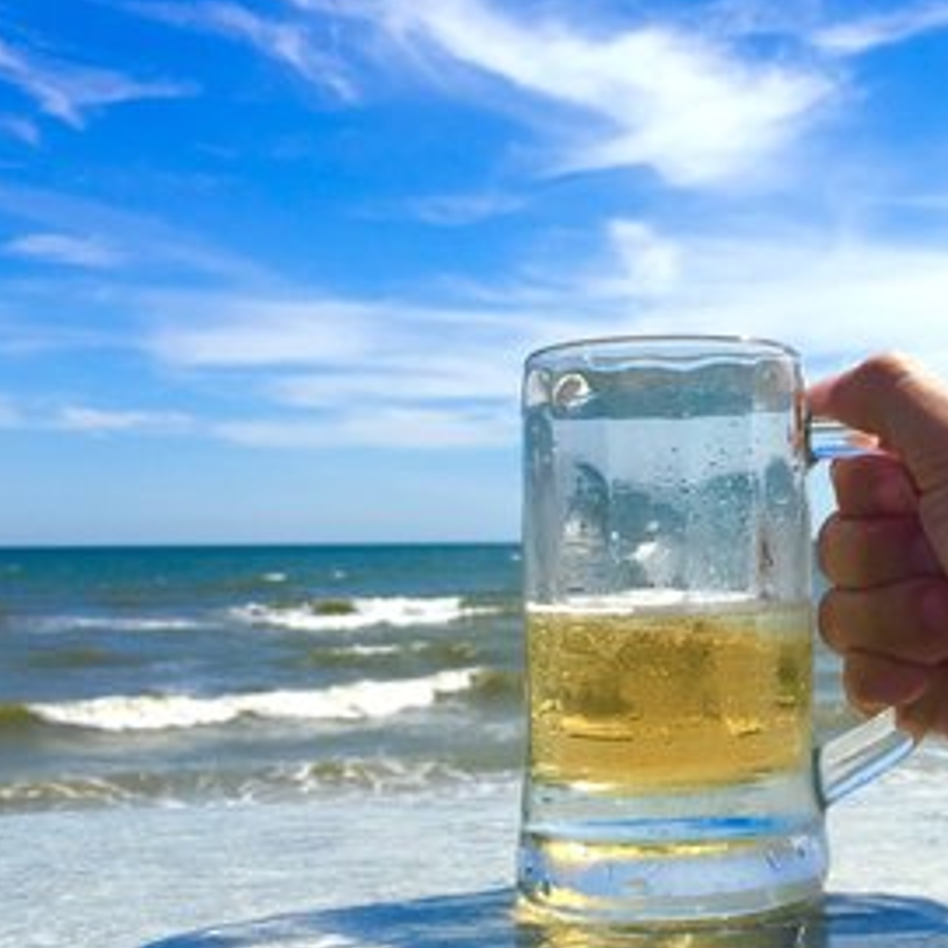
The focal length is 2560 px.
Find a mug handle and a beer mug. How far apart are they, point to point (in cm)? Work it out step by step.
Mug handle: at (883, 725), depth ≈ 69.3 cm
Beer mug: at (673, 638), depth ≈ 63.3 cm
Gap in the image plane ≈ 6.2 cm
Depth gap = 69.3 - 63.3 = 6.0 cm
Total distance = √(gap in the image plane² + depth gap²) = √(6.2² + 6.0²) = 8.6 cm
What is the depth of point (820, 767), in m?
0.672
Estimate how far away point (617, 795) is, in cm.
63.7
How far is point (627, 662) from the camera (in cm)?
63.2
